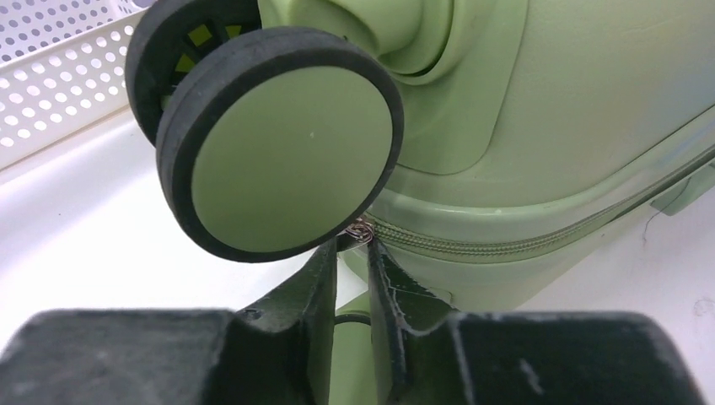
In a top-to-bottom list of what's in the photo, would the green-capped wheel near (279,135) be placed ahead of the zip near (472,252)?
yes
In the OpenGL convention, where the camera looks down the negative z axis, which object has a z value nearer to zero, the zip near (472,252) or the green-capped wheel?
the green-capped wheel
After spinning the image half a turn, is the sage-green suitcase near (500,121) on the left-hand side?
yes
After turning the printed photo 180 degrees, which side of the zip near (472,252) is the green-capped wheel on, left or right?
right
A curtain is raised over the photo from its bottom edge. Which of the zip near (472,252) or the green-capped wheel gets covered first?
the zip
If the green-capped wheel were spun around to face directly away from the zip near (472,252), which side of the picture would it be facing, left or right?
left
